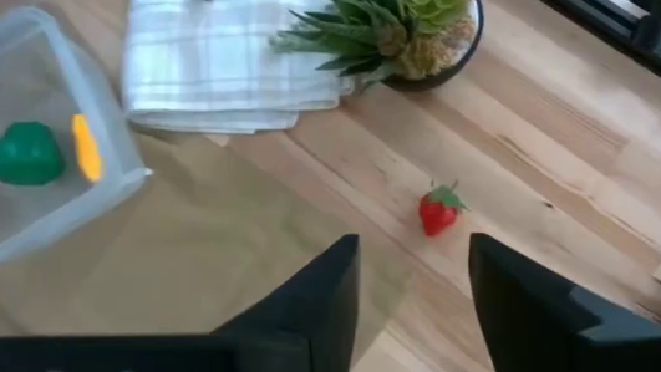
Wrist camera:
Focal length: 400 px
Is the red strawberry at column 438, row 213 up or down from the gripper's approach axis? Down
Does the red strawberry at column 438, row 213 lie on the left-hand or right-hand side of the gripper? Right
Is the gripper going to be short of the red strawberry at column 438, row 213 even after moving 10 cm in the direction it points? Yes
